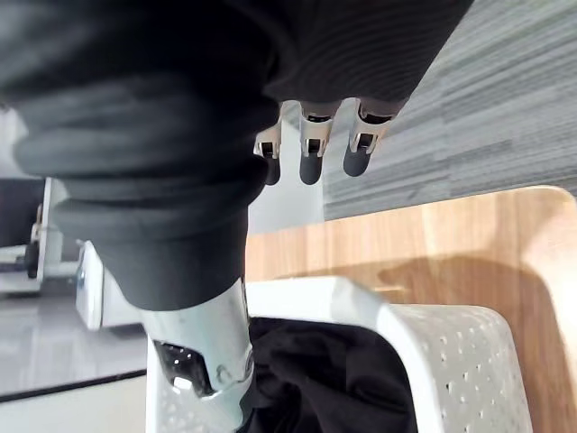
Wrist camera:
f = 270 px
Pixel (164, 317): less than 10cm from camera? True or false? true
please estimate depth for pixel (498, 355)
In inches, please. 5.6in
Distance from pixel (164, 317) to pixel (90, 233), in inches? 0.9in
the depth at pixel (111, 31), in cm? 3.3cm
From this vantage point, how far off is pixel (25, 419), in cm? 27.3cm
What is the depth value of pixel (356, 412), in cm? 17.4cm
